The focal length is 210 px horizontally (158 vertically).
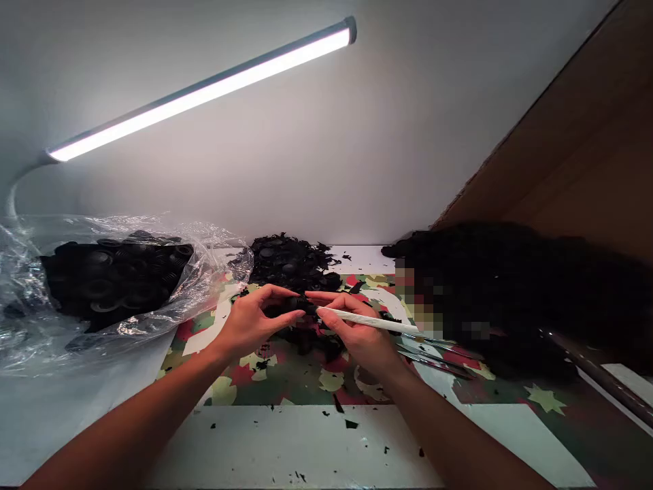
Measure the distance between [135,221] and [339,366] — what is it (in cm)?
49.5

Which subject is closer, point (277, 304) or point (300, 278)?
point (277, 304)

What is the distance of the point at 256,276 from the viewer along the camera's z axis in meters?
0.458

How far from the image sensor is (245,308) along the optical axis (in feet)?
0.857

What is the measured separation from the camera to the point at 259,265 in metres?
0.473

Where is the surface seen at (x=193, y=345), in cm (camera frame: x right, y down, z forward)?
(-21.7, 22.1, 31.6)

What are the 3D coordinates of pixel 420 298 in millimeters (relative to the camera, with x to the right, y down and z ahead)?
(184, 144, 495)

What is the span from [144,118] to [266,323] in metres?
0.353

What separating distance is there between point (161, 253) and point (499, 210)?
0.718 meters

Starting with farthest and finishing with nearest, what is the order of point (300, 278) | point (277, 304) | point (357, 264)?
1. point (357, 264)
2. point (300, 278)
3. point (277, 304)

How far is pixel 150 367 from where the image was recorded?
27.7 cm

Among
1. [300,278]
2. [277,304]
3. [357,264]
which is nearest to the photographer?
[277,304]

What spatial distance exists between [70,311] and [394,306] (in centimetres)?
55.4

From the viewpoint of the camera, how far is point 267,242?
0.502 metres

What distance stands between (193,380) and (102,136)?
39.6 centimetres

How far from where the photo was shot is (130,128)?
0.645ft

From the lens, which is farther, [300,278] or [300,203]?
[300,203]

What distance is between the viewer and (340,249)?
603mm

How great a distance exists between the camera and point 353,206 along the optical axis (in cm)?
62.8

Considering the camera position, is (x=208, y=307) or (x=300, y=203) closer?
(x=208, y=307)

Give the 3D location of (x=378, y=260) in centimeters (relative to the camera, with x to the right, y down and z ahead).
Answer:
(12.5, 5.1, 58.8)

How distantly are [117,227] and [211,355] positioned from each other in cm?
32.3

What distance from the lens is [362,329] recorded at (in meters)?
0.272
